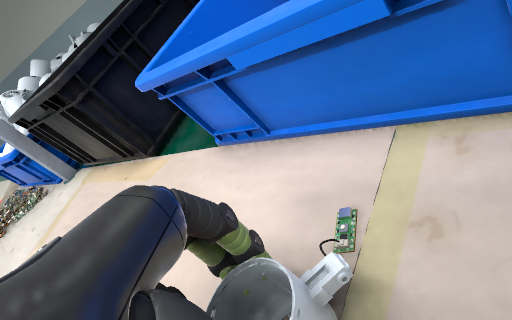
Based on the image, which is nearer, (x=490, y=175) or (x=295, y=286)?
(x=295, y=286)

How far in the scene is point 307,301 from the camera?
163 millimetres

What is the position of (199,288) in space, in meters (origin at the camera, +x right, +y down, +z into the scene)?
(-0.043, 0.099, 0.273)

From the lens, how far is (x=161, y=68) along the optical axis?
31.1 cm

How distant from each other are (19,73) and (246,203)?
4196mm

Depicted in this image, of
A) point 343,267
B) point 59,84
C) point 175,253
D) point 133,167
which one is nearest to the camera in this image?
point 175,253

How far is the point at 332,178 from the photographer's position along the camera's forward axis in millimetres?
257

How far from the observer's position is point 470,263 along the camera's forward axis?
165 millimetres

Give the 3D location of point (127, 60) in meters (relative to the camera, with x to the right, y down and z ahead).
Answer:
(-0.178, -0.138, 0.494)

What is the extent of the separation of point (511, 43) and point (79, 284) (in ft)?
0.674

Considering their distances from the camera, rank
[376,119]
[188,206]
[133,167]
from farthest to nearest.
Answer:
[133,167] → [376,119] → [188,206]

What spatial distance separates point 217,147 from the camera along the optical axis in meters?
0.405

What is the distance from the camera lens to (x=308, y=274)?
0.178m

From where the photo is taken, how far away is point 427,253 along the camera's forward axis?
18.0cm

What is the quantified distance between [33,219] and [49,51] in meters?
3.788

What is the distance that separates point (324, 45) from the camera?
0.222 metres

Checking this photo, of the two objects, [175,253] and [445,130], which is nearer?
[175,253]

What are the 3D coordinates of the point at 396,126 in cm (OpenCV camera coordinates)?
(9.8, -2.3, 24.9)

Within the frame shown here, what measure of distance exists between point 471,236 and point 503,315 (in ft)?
0.124

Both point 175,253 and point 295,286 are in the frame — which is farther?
point 295,286

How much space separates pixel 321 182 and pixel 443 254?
102 mm

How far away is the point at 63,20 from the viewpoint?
394.5 cm

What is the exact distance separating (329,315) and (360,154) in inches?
4.68
